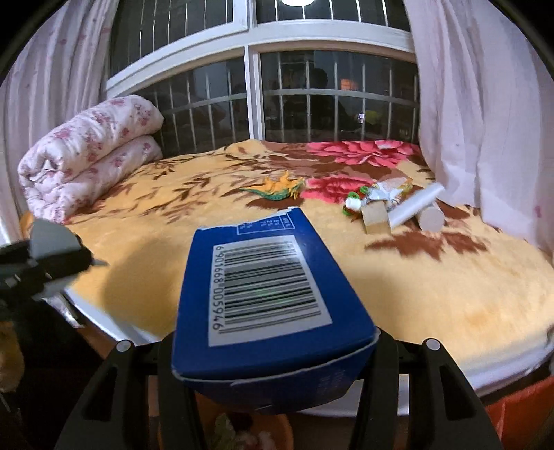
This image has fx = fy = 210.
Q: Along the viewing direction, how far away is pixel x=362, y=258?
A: approximately 213 millimeters
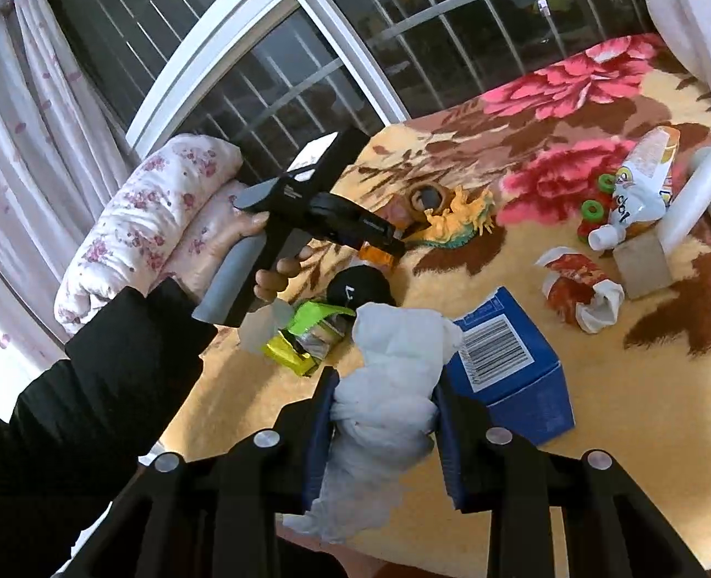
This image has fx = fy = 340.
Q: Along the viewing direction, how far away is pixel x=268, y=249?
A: approximately 279 millimeters
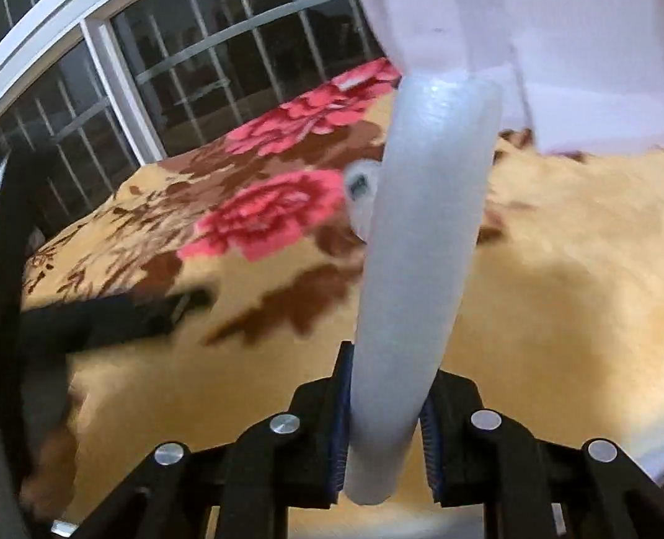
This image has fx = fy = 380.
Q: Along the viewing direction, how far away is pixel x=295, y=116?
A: approximately 679 millimeters
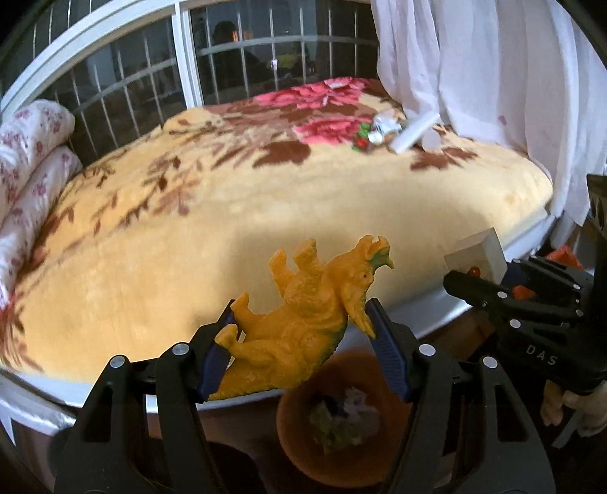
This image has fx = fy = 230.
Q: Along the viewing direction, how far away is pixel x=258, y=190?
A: approximately 283 millimeters
